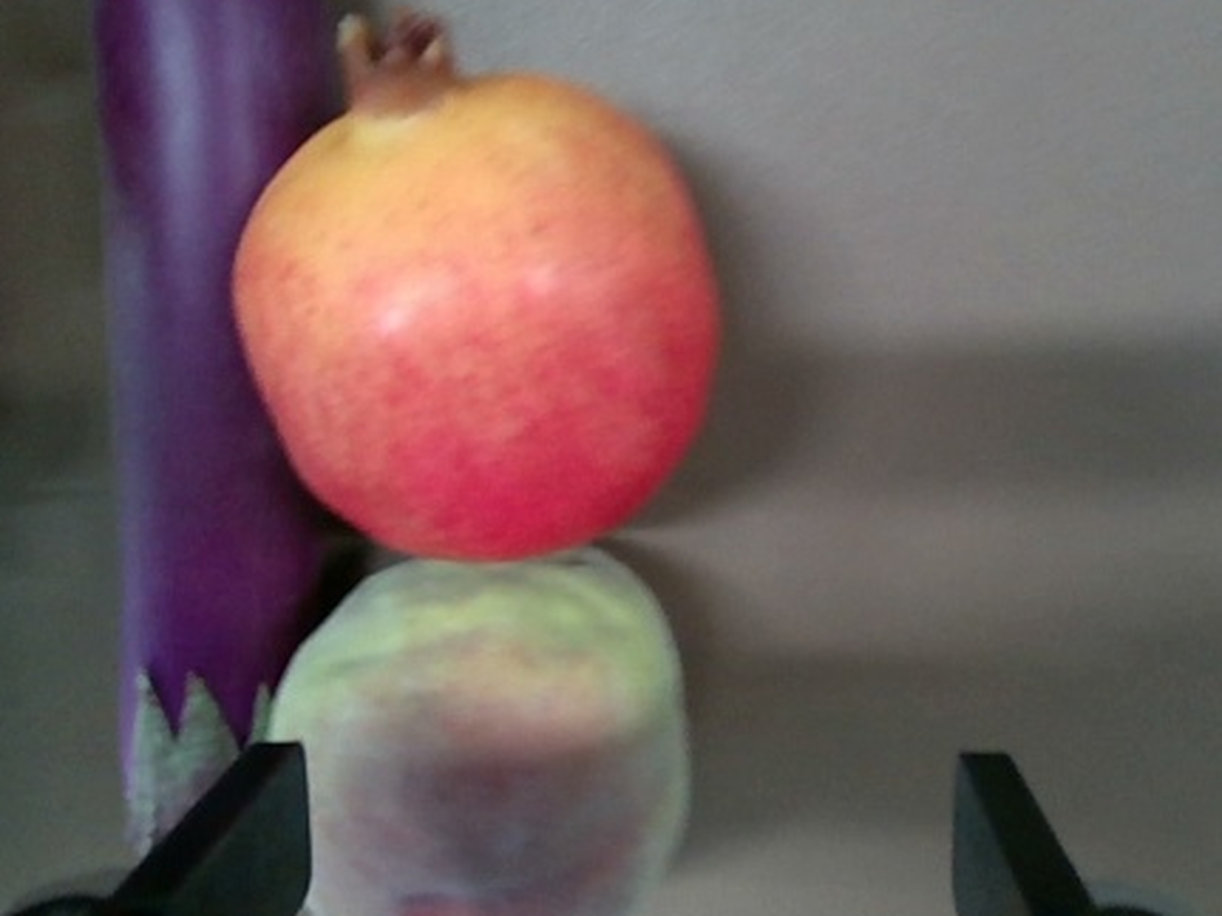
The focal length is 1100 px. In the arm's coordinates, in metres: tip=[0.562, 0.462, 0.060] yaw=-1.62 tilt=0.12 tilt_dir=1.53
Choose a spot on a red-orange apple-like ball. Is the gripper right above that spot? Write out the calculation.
Red-orange apple-like ball: pixel (483, 313)
Where the gripper would land: (668, 697)
Error right in the image ≈ -0.018 m
Error up in the image ≈ 0.069 m
Image right, in the arm's axes = (cos(yaw), sin(yaw)) = (cos(-1.62), sin(-1.62)) = (-0.049, -0.999)
Image up, in the arm's axes = (-sin(yaw), cos(yaw)) = (0.999, -0.049)
Move = error right · image right + error up · image up = -0.018 · (-0.049, -0.999) + 0.069 · (0.999, -0.049) = (0.070, 0.015) m
Target = tip + move = (0.562, 0.462) + (0.070, 0.015) = (0.632, 0.477) m
Length of the move = √(0.070² + 0.015²) = 0.072 m
Lined up (within 0.02 m)? 0.072 ≥ 0.02, so no
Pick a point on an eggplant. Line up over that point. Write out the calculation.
Eggplant: pixel (197, 259)
Where the gripper would land: (668, 697)
Error right in the image ≈ -0.082 m
Error up in the image ≈ 0.077 m
Image right, in the arm's axes = (cos(yaw), sin(yaw)) = (cos(-1.62), sin(-1.62)) = (-0.049, -0.999)
Image up, in the arm's axes = (-sin(yaw), cos(yaw)) = (0.999, -0.049)
Move = error right · image right + error up · image up = -0.082 · (-0.049, -0.999) + 0.077 · (0.999, -0.049) = (0.081, 0.078) m
Target = tip + move = (0.562, 0.462) + (0.081, 0.078) = (0.643, 0.540) m
Length of the move = √(0.081² + 0.078²) = 0.112 m
Lined up before the move (within 0.02 m)? 0.112 ≥ 0.02, so no
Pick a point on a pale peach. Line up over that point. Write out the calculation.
Pale peach: pixel (483, 806)
Where the gripper would land: (668, 697)
Error right in the image ≈ -0.026 m
Error up in the image ≈ -0.008 m
Image right, in the arm's axes = (cos(yaw), sin(yaw)) = (cos(-1.62), sin(-1.62)) = (-0.049, -0.999)
Image up, in the arm's axes = (-sin(yaw), cos(yaw)) = (0.999, -0.049)
Move = error right · image right + error up · image up = -0.026 · (-0.049, -0.999) + (-0.008) · (0.999, -0.049) = (-0.007, 0.026) m
Target = tip + move = (0.562, 0.462) + (-0.007, 0.026) = (0.555, 0.488) m
Length of the move = √((-0.007)² + 0.026²) = 0.027 m
Lined up before the move (within 0.02 m)? 0.027 ≥ 0.02, so no
